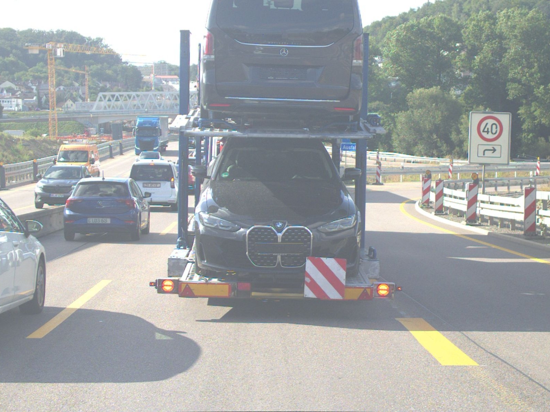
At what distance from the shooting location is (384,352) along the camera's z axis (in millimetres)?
10579

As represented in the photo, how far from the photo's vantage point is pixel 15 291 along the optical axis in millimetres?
11053

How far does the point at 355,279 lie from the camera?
472 inches

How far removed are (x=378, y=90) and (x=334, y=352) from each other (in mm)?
5983

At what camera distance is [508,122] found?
36.0m

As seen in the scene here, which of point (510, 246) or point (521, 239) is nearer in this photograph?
point (510, 246)

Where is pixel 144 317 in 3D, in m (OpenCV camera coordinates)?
(-1.42, 1.20, 12.81)

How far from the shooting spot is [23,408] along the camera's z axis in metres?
7.82

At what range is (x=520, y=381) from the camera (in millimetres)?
9104

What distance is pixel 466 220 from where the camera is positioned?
3586 centimetres

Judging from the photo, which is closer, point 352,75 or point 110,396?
point 110,396

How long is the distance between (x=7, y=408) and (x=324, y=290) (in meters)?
4.94

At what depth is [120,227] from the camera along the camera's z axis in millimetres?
25929

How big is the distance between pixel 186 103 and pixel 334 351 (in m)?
6.03

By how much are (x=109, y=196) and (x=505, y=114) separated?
591 inches

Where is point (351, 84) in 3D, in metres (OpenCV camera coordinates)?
(0.83, -1.31, 12.81)

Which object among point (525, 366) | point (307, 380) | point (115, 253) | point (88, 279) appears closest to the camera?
point (307, 380)

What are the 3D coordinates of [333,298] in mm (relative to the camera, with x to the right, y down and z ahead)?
(608, 961, 12260)

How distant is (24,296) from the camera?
1144 centimetres

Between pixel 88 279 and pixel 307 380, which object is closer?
pixel 307 380

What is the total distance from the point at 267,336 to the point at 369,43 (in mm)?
3457

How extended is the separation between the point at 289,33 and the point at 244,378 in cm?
487

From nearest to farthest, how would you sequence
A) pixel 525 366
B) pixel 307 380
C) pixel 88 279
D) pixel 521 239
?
pixel 307 380 → pixel 525 366 → pixel 88 279 → pixel 521 239
